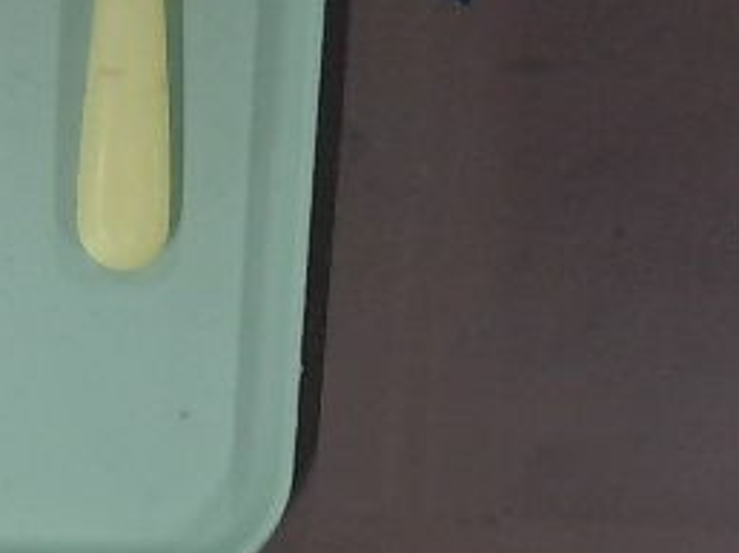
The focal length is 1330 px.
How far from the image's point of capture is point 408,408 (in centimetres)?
33.7

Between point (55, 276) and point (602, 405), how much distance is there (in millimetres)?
141

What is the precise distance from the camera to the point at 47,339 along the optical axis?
12.62 inches

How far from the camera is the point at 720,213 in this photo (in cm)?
34.1

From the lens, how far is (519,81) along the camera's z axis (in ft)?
1.079

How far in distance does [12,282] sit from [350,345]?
8.5 centimetres

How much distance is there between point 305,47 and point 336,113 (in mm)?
18

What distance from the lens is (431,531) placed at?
0.343 metres

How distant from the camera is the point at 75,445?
325mm

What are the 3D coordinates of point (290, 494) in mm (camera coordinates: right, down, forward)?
(-20, 55, 332)

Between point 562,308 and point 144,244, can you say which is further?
point 562,308

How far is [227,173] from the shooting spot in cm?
32.1

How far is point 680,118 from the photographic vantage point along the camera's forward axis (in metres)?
0.336

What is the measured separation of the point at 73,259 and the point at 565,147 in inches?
4.81

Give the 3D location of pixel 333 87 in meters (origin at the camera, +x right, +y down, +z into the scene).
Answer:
(-0.009, -0.045, 0.322)

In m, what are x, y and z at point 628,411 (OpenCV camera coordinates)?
(0.066, 0.035, 0.346)

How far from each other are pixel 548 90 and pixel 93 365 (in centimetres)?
12.8

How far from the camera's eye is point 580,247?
337mm
